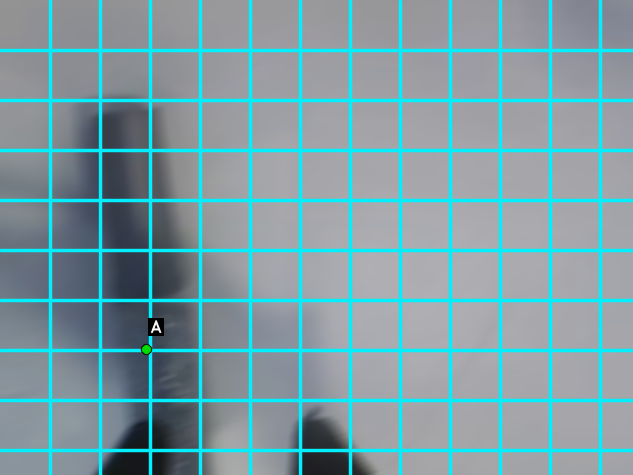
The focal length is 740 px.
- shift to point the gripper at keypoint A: Left: 16 millimetres, up: 11 millimetres
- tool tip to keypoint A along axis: 22 millimetres
